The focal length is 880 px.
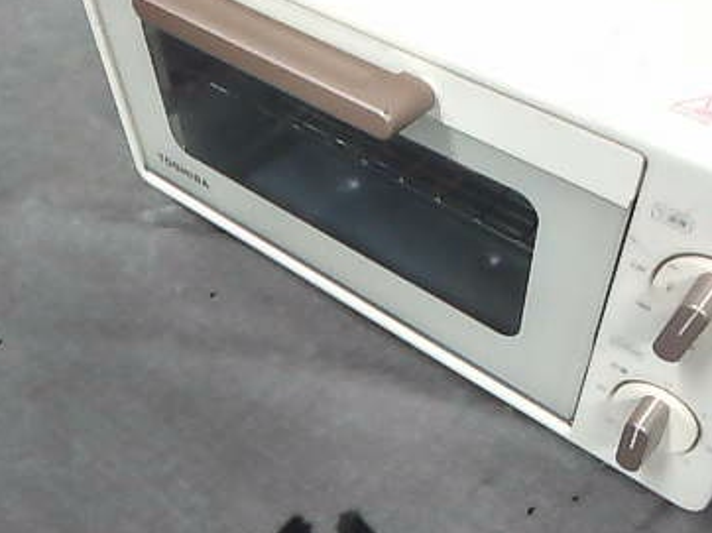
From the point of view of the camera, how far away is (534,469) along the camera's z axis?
17.11 inches

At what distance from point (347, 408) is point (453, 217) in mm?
129

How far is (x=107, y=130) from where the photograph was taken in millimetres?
620

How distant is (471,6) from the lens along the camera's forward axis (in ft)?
1.107

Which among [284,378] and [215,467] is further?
[284,378]

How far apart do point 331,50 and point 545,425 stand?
20.1 centimetres

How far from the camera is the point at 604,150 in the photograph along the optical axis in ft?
0.981

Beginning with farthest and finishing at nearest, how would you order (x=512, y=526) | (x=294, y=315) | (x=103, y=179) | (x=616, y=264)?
(x=103, y=179)
(x=294, y=315)
(x=512, y=526)
(x=616, y=264)

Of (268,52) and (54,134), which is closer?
(268,52)

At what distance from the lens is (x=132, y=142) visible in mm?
536

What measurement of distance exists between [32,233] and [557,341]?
343 mm

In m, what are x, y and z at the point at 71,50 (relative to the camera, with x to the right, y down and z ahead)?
(-0.217, -0.165, 0.685)

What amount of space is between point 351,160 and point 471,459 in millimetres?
159

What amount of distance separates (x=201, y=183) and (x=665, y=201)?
0.967ft

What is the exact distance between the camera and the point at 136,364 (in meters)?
0.485

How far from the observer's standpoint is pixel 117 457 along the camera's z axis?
0.447 m

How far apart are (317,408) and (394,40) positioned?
8.13 inches

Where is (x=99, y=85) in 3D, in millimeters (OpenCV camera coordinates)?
(-188, -132, 655)

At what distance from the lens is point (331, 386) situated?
0.471 m

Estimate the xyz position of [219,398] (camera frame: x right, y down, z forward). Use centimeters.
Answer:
(-7.3, 7.1, 46.8)

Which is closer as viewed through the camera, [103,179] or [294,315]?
[294,315]

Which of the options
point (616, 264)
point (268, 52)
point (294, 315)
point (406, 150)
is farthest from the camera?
point (294, 315)

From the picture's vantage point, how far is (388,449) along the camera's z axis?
44.4 centimetres
